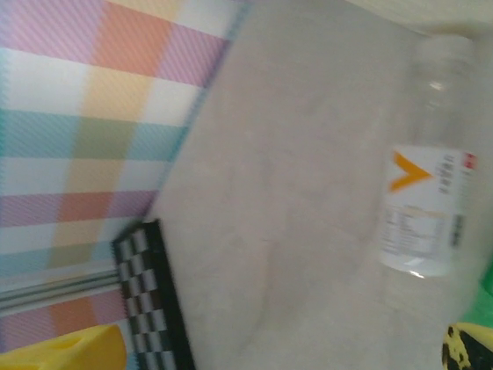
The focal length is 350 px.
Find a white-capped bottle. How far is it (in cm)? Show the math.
Location: (428, 170)
Edges: (410, 273), (455, 35)
Span in the image = √((455 - 410)² + (273 - 35)²) = 242 px
Physical span ≈ 18.8 cm
Distance = focal length · physical span / span in the image = 350 · 18.8 / 242 = 27.2 cm
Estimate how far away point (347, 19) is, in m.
0.36
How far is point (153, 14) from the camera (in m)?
0.44
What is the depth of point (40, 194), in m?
0.58
